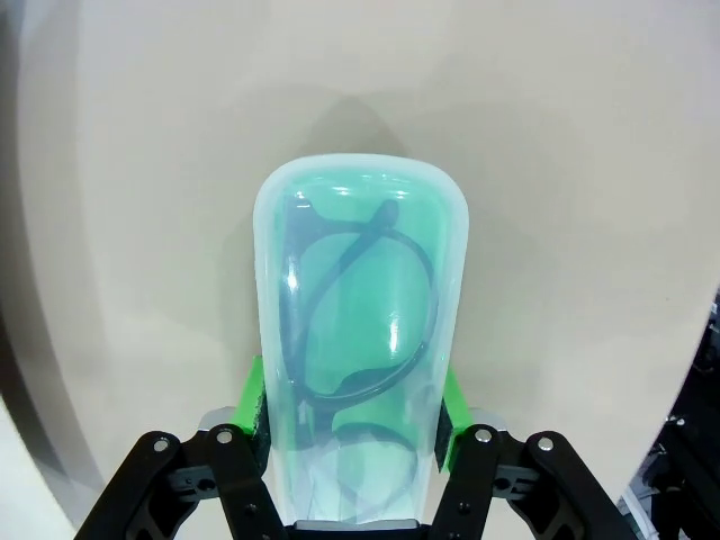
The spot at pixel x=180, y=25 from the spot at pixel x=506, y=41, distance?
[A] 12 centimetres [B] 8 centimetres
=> [A]
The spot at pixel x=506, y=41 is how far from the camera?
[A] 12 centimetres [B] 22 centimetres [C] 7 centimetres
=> [A]
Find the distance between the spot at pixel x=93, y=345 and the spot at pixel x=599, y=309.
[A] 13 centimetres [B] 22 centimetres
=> [B]
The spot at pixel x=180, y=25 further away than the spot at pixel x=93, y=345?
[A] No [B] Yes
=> [A]
